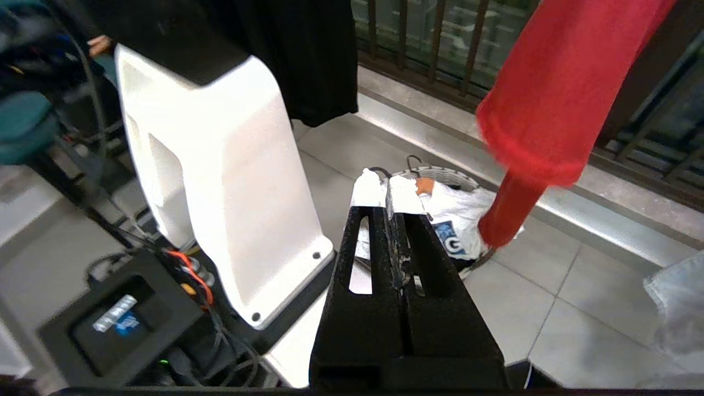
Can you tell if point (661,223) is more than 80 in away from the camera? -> No
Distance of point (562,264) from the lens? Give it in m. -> 1.229
